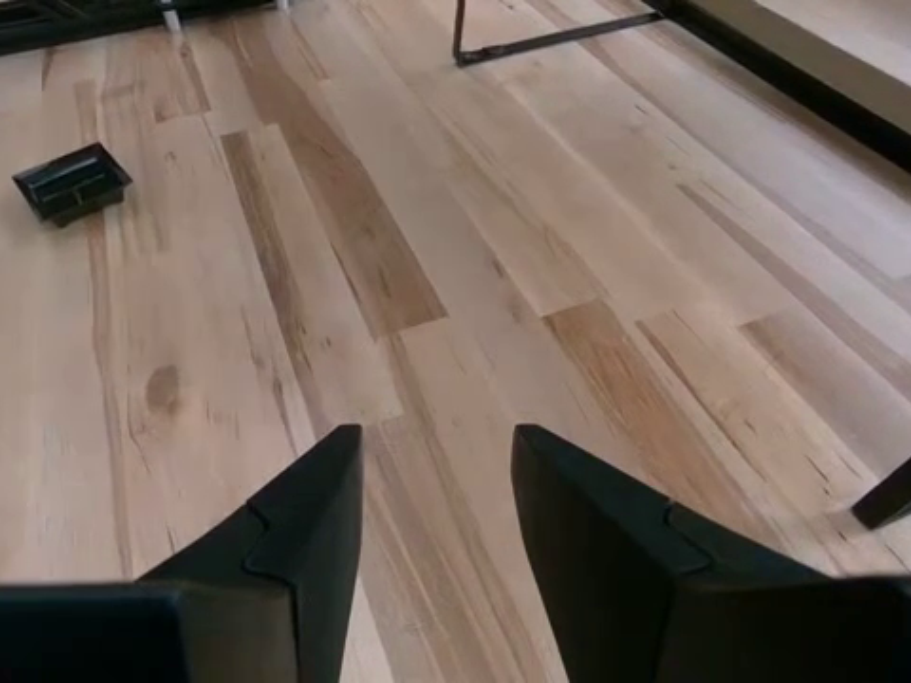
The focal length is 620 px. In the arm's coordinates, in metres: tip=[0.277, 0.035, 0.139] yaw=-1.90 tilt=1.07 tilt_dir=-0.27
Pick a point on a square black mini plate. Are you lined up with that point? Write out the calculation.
Square black mini plate: at (74, 186)
Going straight down, the gripper lands at: (463, 662)
Offset right in the picture ≈ -0.234 m
Offset up in the picture ≈ 0.283 m
Picture right, in the arm's axes = (cos(yaw), sin(yaw)) = (cos(-1.90), sin(-1.90)) = (-0.323, -0.946)
Picture up, in the arm's axes = (-sin(yaw), cos(yaw)) = (0.946, -0.323)
Move = offset right × picture right + offset up × picture up = -0.234 × (-0.323, -0.946) + 0.283 × (0.946, -0.323) = (0.343, 0.130) m
Goal = tip + move = (0.277, 0.035) + (0.343, 0.130) = (0.620, 0.165) m
Length of the move = √(0.343² + 0.130²) = 0.367 m
Lined up (within 0.02 m)? 0.367 ≥ 0.02, so no
